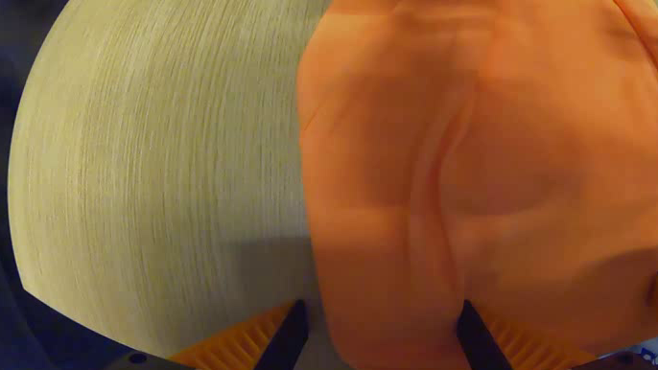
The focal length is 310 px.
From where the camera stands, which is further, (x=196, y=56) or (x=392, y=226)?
(x=196, y=56)

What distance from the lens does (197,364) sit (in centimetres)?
8.7

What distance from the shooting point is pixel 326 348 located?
0.15 m

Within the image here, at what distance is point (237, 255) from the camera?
6.23 inches

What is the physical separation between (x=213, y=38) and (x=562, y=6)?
0.24m

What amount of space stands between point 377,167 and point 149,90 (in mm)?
163

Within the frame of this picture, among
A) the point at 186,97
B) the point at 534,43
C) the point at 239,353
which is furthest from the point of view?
the point at 186,97

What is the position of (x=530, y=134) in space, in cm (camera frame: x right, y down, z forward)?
(9.8, -2.9, 12.6)

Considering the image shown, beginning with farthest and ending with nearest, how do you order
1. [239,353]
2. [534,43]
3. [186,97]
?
[186,97]
[534,43]
[239,353]

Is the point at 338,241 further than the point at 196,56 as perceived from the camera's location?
No

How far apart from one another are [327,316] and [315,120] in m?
0.11

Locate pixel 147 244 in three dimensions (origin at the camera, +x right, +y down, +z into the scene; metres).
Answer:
(-0.119, 0.043, 0.169)

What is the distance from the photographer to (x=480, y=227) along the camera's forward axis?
0.429ft

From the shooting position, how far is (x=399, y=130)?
0.455 ft

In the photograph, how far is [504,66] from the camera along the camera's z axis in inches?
5.18

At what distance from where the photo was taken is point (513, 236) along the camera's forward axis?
12.8cm

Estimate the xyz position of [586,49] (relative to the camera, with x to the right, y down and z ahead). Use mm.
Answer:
(158, -101, 124)

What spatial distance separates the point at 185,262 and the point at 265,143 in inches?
3.65

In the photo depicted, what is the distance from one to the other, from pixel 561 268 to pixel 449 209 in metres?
0.08

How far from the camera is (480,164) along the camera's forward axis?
130 millimetres

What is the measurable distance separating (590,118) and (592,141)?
0.050 ft

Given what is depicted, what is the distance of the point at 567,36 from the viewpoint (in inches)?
4.98

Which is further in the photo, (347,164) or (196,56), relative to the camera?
(196,56)
